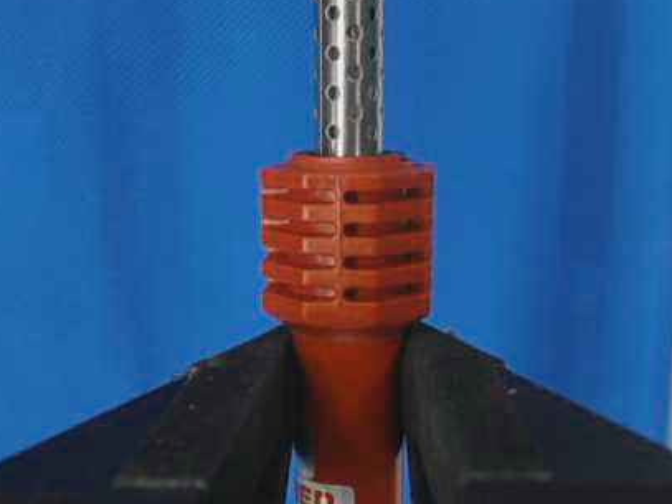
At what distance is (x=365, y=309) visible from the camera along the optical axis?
5.76 inches

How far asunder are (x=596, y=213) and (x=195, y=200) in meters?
0.093

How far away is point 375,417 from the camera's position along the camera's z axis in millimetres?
152

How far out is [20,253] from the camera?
235mm

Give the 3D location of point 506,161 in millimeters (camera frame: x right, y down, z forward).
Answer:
(39, -21, 248)

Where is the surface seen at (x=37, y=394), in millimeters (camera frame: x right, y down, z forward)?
(-66, 32, 238)

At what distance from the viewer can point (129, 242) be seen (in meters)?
0.238

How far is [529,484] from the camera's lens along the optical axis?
0.082 metres

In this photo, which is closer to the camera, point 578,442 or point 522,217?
point 578,442

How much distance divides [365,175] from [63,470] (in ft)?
0.229

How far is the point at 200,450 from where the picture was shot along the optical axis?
3.66 inches

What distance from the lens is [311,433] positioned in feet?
0.501

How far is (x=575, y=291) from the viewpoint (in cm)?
25.2

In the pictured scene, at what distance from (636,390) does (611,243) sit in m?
0.036

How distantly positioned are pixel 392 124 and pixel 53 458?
0.163m

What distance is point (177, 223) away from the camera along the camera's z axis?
239 millimetres

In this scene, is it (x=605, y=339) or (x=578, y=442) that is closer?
(x=578, y=442)

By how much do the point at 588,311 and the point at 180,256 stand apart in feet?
0.315

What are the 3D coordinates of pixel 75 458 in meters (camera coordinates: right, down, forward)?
(-0.022, 0.018, 0.092)

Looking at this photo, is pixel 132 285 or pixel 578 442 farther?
pixel 132 285
